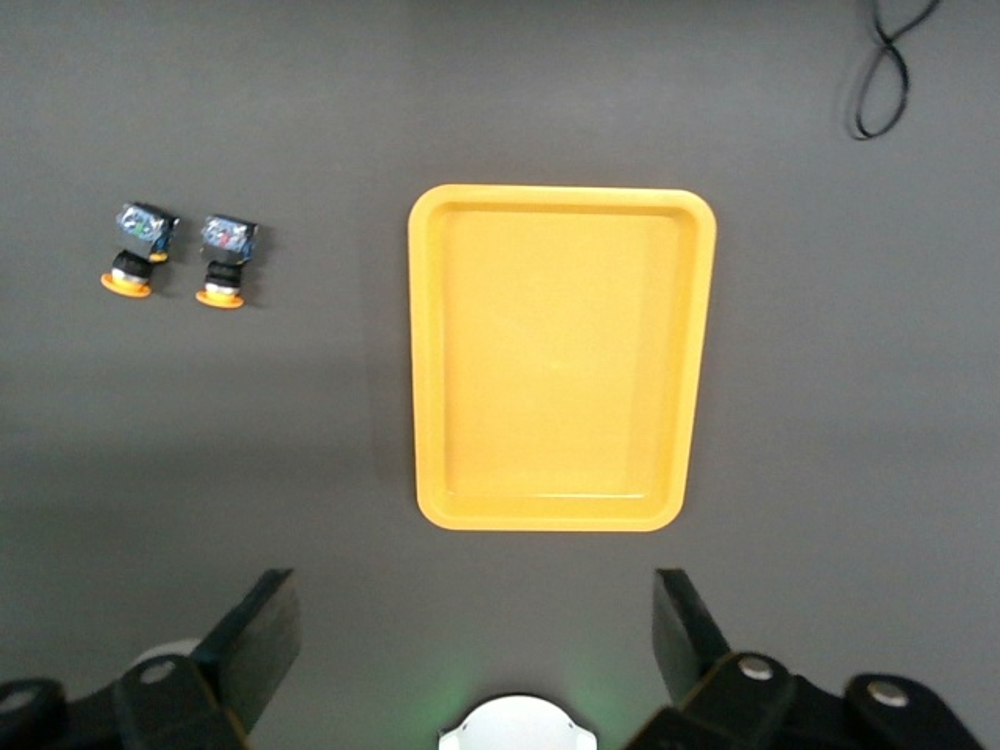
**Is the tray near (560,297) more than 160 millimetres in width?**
Yes

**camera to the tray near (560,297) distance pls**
Close to 56.6 centimetres.

